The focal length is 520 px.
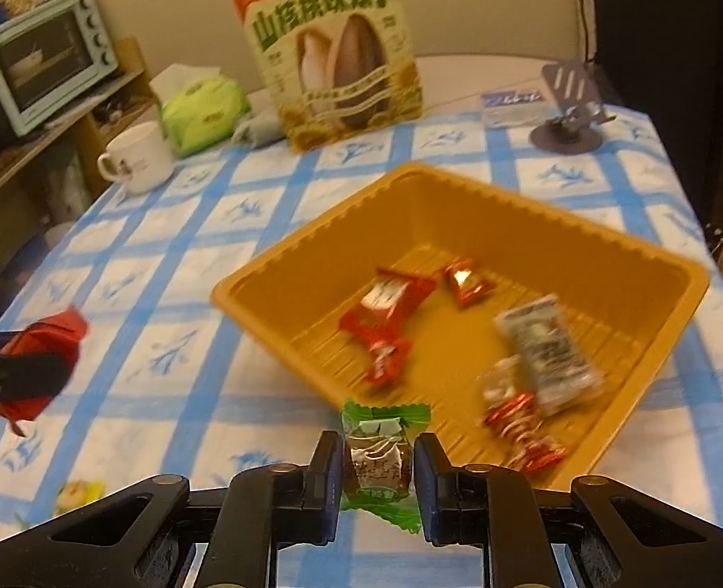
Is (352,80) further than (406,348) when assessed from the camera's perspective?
Yes

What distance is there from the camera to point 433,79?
78.8 cm

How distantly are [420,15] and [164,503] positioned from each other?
51.95 inches

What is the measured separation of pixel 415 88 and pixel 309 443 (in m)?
0.500

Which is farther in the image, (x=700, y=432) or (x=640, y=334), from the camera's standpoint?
(x=640, y=334)

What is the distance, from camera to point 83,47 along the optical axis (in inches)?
48.79

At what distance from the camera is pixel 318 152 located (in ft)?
2.176

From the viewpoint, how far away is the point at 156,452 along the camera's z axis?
0.351 metres

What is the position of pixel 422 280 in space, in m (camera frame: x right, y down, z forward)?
(0.046, -0.010, 0.390)

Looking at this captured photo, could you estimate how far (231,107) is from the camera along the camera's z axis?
77.0 centimetres

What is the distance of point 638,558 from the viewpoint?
0.192 ft

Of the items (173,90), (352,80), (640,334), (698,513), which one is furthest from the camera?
(173,90)

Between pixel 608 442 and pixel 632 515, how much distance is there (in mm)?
158

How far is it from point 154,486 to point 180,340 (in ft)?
1.234

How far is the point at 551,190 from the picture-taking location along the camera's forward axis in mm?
487

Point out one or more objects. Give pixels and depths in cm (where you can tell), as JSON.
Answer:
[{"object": "tall seed snack box", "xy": [337, 45], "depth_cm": 59.1}, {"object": "small green-wrapped candy", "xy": [377, 452], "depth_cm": 12.6}, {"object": "small yellow-green wrapper", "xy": [81, 494]}, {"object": "orange tray", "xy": [523, 206], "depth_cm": 36.8}, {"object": "green tissue pack", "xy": [204, 108], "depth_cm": 75.6}, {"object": "white mug", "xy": [137, 161], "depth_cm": 68.0}]

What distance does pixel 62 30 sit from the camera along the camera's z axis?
1160 mm

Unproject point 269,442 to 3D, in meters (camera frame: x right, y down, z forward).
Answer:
(-0.061, 0.098, 0.338)
